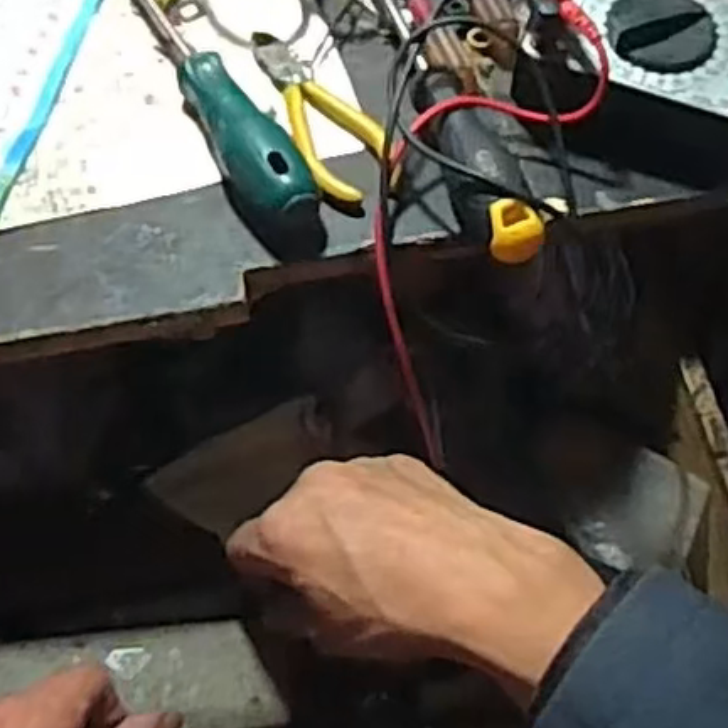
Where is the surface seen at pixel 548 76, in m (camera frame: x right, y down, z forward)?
(0.076, -0.118, 0.421)

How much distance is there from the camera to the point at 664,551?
1.625ft

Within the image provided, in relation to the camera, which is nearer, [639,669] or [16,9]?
[639,669]

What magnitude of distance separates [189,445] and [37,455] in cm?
7.5

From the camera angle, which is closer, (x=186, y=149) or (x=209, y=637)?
(x=186, y=149)

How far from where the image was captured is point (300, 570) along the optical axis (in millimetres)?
419

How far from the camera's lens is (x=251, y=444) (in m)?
0.533

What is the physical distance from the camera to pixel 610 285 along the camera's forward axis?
20.29 inches

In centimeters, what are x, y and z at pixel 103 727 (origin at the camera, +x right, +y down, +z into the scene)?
(-10.3, 14.3, 41.6)

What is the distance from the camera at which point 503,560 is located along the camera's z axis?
396mm

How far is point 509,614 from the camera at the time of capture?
384 millimetres

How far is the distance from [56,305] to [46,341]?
14 millimetres

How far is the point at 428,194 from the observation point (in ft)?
1.418

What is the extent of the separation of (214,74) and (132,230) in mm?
74

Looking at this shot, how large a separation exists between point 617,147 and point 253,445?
0.763 ft

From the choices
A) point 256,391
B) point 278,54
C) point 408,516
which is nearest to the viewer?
point 408,516

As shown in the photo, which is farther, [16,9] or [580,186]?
[16,9]

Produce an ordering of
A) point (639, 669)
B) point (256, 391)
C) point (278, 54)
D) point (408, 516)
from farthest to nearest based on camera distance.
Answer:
1. point (256, 391)
2. point (278, 54)
3. point (408, 516)
4. point (639, 669)

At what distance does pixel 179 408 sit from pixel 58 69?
0.567ft

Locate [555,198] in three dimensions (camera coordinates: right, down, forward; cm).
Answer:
(8.1, -7.0, 43.4)

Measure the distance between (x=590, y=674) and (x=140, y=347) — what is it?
0.272 metres

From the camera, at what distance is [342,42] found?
0.479 m

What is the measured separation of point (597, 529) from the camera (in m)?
0.523
